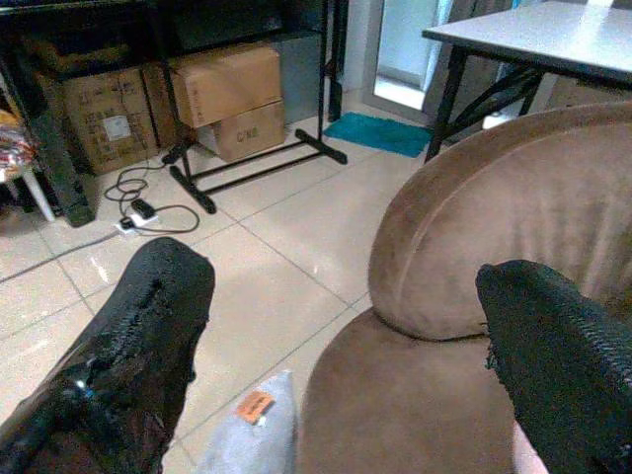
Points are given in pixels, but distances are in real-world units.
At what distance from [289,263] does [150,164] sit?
0.853 meters

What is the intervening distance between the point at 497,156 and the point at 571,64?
255 millimetres

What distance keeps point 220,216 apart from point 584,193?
1149 mm

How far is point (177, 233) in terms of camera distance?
135.6cm

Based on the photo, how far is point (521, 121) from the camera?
543 mm

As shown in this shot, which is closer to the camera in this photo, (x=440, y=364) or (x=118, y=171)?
(x=440, y=364)

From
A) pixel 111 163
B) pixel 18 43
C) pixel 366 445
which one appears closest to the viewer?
pixel 366 445

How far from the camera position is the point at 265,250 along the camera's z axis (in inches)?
50.99

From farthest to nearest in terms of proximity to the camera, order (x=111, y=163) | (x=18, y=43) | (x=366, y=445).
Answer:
1. (x=111, y=163)
2. (x=18, y=43)
3. (x=366, y=445)

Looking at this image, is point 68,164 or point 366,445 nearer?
point 366,445

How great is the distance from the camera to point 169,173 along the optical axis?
64.63 inches

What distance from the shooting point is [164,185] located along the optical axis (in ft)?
5.165

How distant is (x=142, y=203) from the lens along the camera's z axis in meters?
1.369

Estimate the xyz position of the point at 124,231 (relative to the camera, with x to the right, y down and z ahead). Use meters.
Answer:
(-0.632, -0.004, 1.320)

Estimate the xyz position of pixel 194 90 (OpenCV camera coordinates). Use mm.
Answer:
(-444, -516, 1451)

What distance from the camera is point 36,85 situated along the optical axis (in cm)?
114.6

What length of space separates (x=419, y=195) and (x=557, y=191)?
16.9 cm

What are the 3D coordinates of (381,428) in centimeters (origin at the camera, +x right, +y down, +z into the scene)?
(8.0, 24.2, 49.5)

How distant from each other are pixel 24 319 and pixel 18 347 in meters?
0.092

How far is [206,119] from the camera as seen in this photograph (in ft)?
5.049

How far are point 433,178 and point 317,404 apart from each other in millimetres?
341

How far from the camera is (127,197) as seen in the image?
151.0 cm

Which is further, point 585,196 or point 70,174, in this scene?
point 70,174
